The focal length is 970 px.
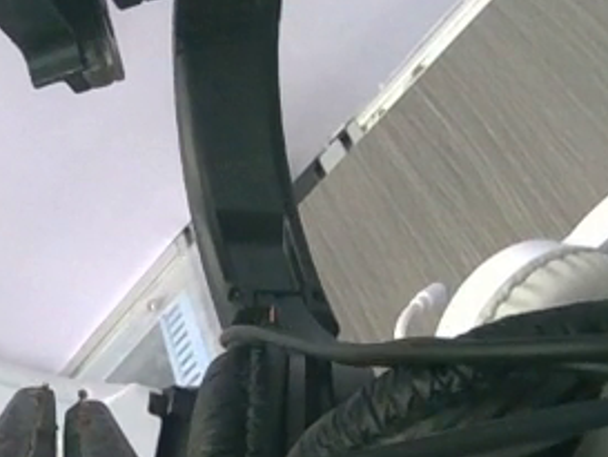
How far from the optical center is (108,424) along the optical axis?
0.406 ft

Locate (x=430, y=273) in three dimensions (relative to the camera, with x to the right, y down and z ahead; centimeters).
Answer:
(7.1, 2.7, 60.3)

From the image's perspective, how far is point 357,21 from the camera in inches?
29.33

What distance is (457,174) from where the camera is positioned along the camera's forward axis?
2.035 feet

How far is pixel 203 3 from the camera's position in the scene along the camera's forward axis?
212mm

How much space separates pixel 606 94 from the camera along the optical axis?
0.566 metres

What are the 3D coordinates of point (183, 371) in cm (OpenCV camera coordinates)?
(-9.3, 10.9, 73.7)

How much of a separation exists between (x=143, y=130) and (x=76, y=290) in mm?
170

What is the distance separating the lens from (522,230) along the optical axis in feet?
1.862

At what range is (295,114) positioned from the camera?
0.779m

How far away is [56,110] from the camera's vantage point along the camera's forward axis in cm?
71.0

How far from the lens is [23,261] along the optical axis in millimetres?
791

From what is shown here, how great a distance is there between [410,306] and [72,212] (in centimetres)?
33.1

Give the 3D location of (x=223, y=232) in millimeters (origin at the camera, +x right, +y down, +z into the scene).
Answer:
(-19, 1, 221)
